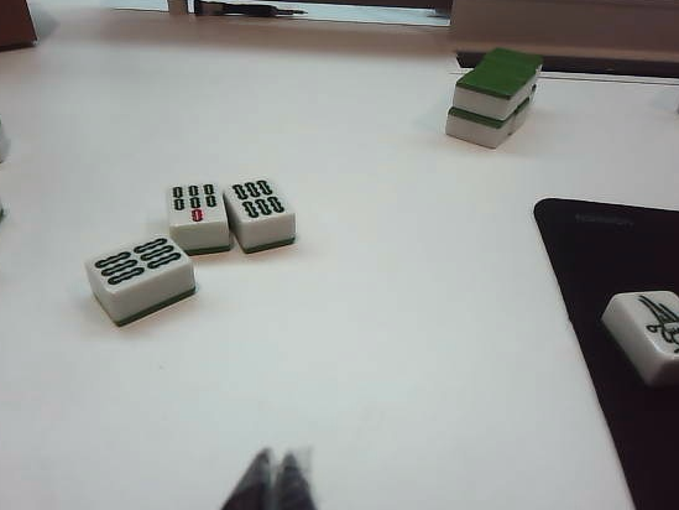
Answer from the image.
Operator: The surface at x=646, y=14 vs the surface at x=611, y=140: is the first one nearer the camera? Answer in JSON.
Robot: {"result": false}
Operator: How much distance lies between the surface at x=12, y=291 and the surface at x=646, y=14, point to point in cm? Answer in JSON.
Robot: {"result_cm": 68.1}
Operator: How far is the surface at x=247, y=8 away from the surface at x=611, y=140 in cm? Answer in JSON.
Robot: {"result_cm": 45.3}
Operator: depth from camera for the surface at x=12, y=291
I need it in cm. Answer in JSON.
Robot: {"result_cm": 28.9}
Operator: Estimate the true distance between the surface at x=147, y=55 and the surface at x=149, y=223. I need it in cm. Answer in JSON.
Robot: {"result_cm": 30.1}
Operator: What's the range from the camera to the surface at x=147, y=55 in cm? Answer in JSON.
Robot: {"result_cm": 56.9}
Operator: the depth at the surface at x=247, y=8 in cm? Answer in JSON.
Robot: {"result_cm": 69.0}
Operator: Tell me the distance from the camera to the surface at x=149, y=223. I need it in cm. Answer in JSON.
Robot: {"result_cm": 34.3}
